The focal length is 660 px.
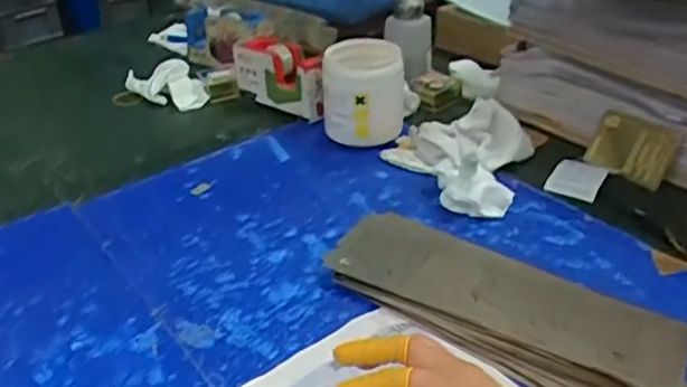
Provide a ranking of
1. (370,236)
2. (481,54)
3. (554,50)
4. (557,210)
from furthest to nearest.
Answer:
(481,54), (554,50), (557,210), (370,236)

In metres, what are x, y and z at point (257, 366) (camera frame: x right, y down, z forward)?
(-0.065, 0.132, 0.502)

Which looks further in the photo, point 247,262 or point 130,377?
point 247,262

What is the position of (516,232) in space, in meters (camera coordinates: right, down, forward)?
(0.166, 0.037, 0.631)

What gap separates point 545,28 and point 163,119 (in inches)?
18.97

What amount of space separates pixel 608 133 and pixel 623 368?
0.34 metres

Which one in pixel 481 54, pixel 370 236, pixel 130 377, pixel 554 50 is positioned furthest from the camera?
pixel 481 54

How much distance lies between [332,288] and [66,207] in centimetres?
31.0

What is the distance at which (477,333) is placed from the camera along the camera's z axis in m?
0.52

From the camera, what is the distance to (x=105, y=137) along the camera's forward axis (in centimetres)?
83.4

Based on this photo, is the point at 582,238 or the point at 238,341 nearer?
the point at 238,341

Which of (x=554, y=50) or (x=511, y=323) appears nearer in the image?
(x=511, y=323)

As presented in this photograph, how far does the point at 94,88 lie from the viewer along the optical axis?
0.94 meters

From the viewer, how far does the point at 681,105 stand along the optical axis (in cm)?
64.0

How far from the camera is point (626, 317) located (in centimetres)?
51.8

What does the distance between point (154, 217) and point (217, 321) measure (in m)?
0.17

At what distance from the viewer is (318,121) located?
2.590 feet

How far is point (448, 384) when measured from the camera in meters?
0.41

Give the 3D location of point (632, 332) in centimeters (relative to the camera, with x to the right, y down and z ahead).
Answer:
(22.3, 10.7, 50.5)

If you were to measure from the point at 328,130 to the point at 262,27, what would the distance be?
0.696 ft

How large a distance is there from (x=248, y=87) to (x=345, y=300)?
0.39 metres

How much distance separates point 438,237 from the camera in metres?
0.61

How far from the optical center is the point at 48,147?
82.1 cm
